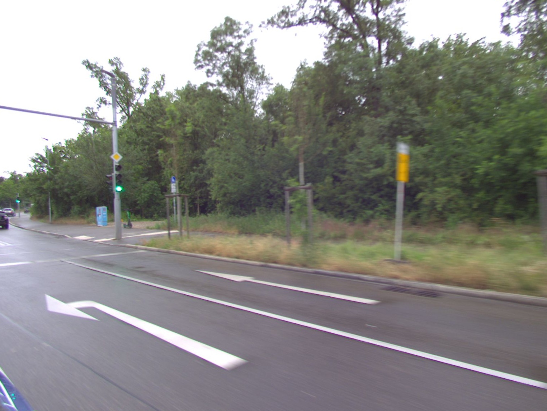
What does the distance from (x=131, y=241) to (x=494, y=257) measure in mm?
15089

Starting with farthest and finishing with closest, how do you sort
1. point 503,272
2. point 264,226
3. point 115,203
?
point 115,203 → point 264,226 → point 503,272

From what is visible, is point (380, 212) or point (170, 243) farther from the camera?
point (380, 212)

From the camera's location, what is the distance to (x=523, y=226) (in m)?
11.3

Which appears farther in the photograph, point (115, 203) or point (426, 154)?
point (115, 203)

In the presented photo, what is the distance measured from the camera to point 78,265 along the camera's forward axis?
400 inches

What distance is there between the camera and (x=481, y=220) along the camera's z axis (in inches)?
513

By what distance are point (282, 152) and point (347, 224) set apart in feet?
23.7

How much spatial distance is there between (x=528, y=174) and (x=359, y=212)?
654 cm

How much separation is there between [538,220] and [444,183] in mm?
3182

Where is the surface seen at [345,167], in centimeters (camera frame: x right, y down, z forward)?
(347, -175, 1707)

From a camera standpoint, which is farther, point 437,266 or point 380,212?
point 380,212

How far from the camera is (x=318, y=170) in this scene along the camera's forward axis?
19.6 metres

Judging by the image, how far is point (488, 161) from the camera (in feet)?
41.0

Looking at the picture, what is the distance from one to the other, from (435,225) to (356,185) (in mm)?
4535

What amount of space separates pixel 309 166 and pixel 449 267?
13.2 metres

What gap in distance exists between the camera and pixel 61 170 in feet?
112

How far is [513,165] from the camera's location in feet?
39.8

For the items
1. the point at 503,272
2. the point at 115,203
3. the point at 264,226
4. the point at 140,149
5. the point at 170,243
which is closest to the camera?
the point at 503,272

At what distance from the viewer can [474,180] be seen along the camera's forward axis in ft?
44.5

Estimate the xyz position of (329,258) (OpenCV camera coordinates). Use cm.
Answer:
(132, 122, 843)

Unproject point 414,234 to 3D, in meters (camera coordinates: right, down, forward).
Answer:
(4.92, 0.99, 12.38)

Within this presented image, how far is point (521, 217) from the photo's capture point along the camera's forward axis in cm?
1224
